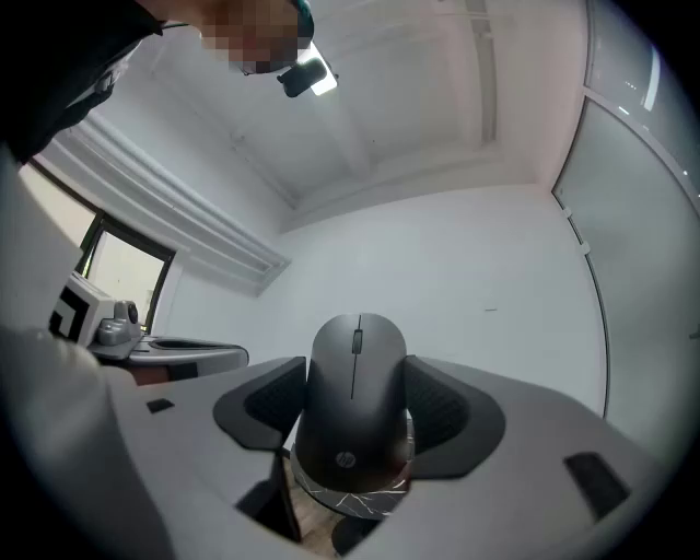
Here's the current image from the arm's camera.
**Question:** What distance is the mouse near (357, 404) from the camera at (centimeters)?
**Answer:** 7.3 cm

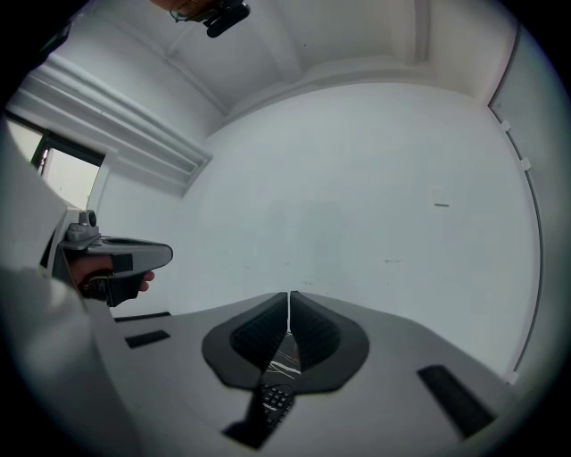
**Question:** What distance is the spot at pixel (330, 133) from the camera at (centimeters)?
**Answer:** 71.2 cm

